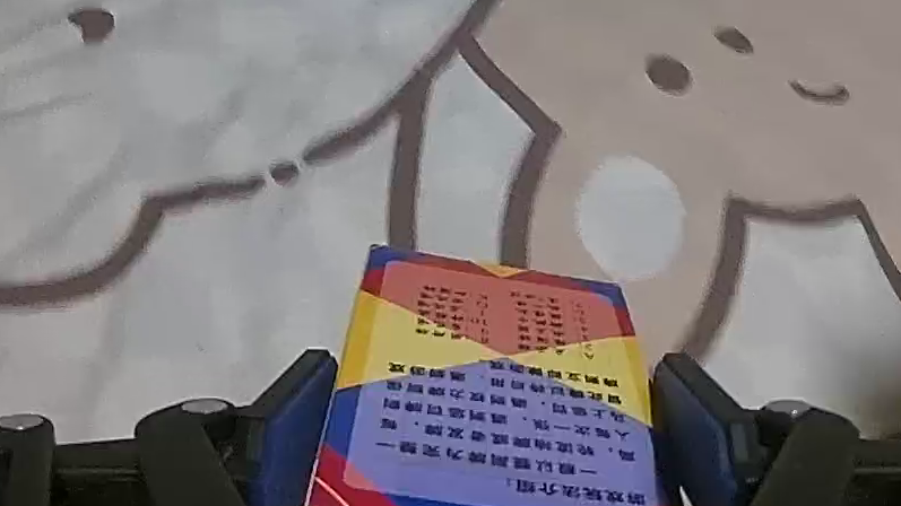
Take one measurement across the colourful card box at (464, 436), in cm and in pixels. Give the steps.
Physical span ≈ 4.9 cm
Opposite edges: (327, 415), (657, 467)
Apparent span = sqrt((657 - 327)^2 + (467 - 415)^2) = 334 px
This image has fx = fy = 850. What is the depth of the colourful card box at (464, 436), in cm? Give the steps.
Distance from the camera = focal length * physical span / apparent span = 850 * 4.9 / 334 = 12.5 cm
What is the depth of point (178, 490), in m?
0.080
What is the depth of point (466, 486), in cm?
10.8
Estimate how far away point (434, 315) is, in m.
0.141
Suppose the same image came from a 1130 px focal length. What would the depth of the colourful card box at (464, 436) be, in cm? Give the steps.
Distance from the camera = focal length * physical span / apparent span = 1130 * 4.9 / 334 = 16.6 cm
